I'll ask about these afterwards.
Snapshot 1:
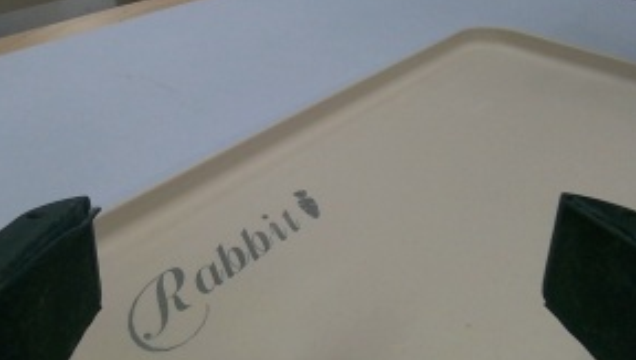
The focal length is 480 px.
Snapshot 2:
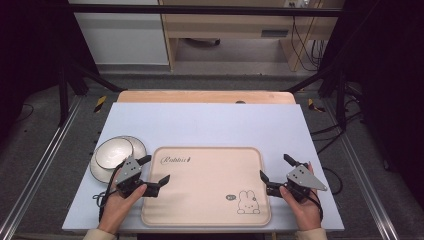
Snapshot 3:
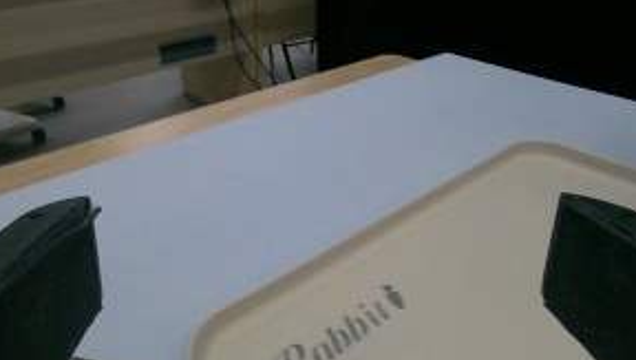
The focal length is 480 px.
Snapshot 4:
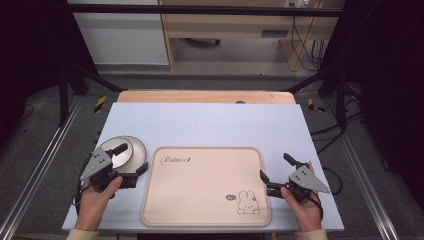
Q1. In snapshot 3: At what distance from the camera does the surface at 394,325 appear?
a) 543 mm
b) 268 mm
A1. b

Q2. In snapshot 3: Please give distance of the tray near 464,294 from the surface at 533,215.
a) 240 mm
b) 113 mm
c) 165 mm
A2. b

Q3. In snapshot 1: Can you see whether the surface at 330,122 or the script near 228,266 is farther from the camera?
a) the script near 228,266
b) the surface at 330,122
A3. b

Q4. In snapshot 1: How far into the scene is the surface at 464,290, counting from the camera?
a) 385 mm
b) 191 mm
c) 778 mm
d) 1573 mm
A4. b

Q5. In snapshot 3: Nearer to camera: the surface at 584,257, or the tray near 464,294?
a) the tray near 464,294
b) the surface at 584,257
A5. b

